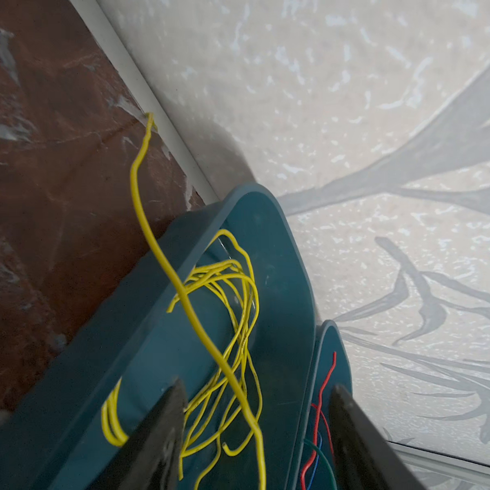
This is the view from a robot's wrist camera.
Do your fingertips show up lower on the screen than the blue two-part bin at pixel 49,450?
No
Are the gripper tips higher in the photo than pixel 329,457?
Yes
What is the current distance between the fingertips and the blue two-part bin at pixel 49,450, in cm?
About 6.1 centimeters
